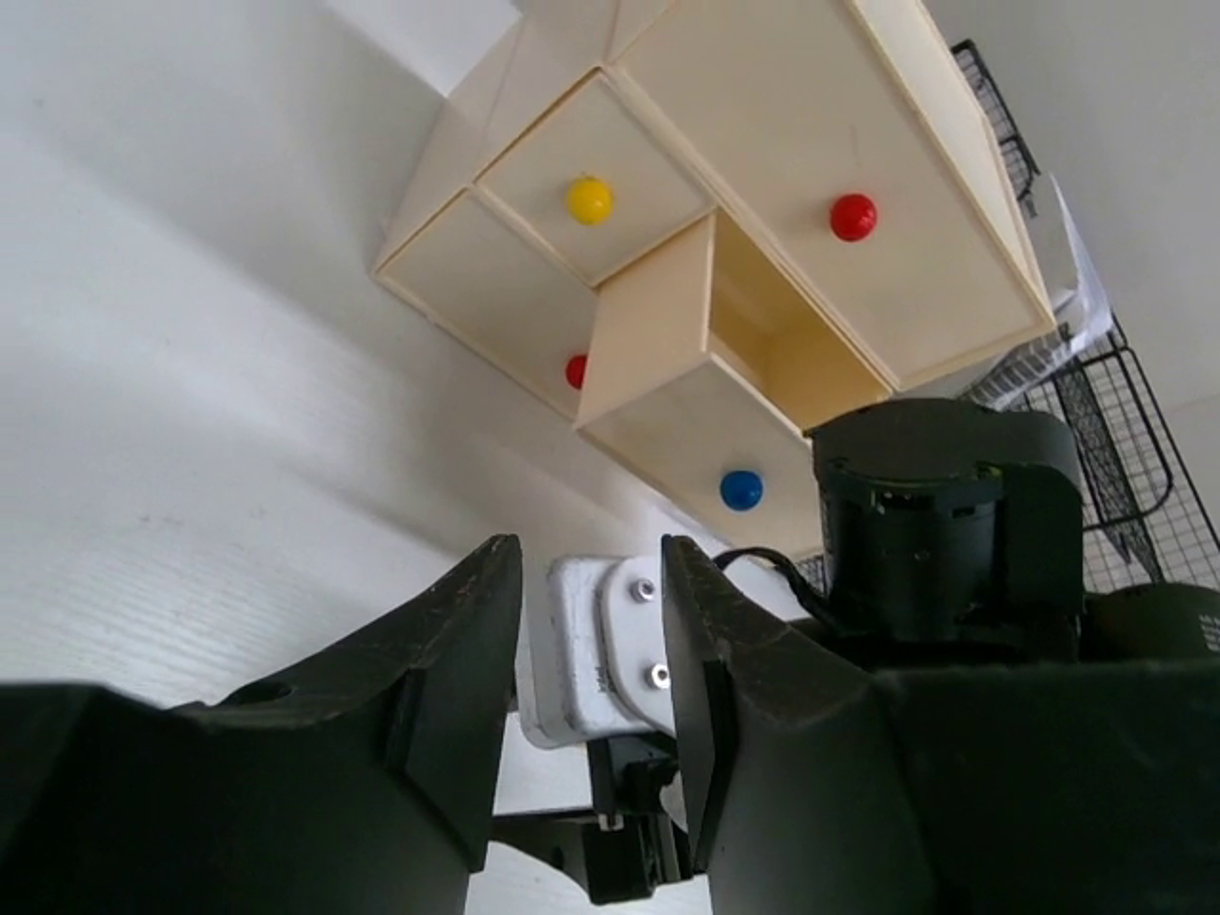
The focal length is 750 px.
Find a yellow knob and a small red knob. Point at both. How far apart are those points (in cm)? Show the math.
Yellow knob: at (591, 199), depth ≈ 31.0 cm
Small red knob: at (853, 214), depth ≈ 30.2 cm
Offset across the image ≈ 10.7 cm
Depth offset = 31.0 - 30.2 = 0.8 cm
Straight-line distance = sqrt(offset across the image^2 + depth offset^2) = sqrt(10.7^2 + 0.8^2) = 10.7 cm
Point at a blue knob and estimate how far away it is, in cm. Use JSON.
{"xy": [744, 487], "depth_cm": 32.5}
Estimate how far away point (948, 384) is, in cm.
48.5
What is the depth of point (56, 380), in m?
0.250
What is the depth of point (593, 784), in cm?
21.7
